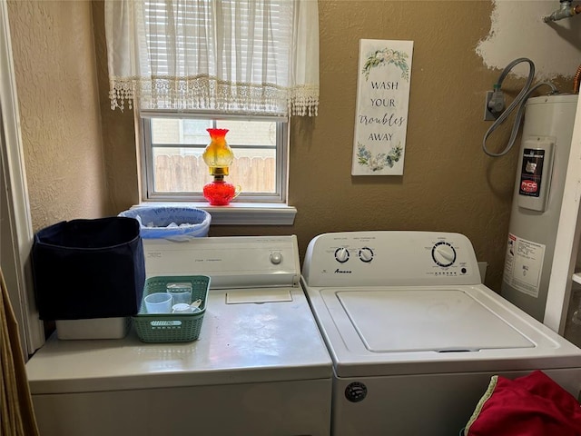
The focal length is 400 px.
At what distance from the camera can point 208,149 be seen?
1660mm

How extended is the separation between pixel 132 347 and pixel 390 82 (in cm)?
135

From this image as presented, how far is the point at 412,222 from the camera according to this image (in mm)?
1796

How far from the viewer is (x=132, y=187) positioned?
1653mm

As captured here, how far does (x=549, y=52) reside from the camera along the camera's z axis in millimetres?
1663

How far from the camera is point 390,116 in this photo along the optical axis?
167 cm

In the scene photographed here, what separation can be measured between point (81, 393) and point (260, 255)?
722 millimetres

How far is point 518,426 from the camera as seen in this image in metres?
0.90

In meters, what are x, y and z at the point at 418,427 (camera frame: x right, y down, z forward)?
(0.33, 0.54, 1.04)

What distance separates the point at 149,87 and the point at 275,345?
1.04 metres

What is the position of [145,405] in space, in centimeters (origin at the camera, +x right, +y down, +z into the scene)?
(-34, 45, 96)

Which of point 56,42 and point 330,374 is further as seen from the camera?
point 56,42

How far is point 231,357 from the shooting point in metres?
1.01

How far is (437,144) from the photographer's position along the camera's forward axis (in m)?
1.73

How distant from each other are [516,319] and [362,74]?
1.05 metres

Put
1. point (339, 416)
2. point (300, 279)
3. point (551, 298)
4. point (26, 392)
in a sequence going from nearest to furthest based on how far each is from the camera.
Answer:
1. point (26, 392)
2. point (339, 416)
3. point (551, 298)
4. point (300, 279)

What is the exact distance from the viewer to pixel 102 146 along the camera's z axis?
1.59 m

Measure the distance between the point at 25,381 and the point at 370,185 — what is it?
1360mm

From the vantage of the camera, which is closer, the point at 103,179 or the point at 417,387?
the point at 417,387

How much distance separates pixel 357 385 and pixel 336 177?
3.05 ft

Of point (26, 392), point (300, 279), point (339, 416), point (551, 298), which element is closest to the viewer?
point (26, 392)

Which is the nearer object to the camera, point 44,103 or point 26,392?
point 26,392

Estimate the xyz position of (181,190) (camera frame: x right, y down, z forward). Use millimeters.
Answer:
(-484, -123, 1783)
